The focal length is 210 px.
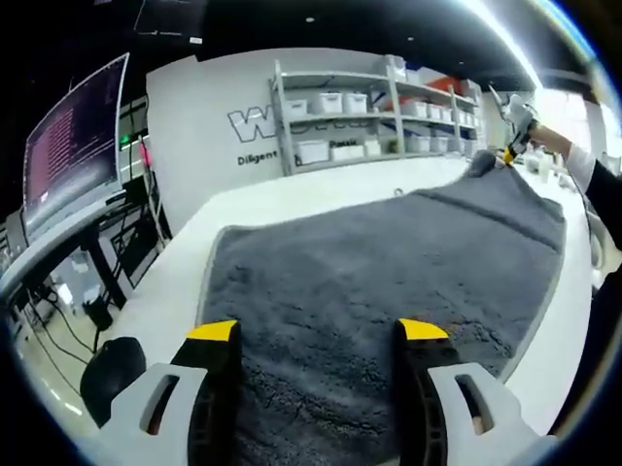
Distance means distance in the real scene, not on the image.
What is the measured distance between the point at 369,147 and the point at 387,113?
0.572 m

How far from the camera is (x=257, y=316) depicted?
0.499 feet

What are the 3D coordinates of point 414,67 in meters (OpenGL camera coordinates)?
(1.990, 3.264, -2.750)

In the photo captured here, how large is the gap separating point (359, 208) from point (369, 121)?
3131mm

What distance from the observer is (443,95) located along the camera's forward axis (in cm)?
247.7

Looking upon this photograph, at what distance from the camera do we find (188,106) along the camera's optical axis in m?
1.953

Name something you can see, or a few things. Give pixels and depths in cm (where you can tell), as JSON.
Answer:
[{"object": "dark grey towel", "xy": [389, 272], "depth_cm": 17.8}, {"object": "white table", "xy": [292, 199]}, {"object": "monitor", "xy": [73, 146]}, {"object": "dark chair", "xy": [112, 374]}]

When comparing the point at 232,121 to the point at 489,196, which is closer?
the point at 489,196

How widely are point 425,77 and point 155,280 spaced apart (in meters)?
4.873

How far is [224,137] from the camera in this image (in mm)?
2301

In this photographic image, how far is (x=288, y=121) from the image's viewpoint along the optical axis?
194.1 centimetres

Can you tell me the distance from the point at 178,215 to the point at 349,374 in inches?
114.85

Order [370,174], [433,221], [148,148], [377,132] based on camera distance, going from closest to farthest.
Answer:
[433,221], [370,174], [148,148], [377,132]

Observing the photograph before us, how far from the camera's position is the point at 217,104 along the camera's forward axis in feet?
6.923

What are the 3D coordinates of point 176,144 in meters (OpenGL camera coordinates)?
(-1.787, 1.135, -2.060)

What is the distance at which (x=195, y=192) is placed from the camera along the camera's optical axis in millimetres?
2368

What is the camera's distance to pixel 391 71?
2.042 meters

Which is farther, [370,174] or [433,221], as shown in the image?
[370,174]
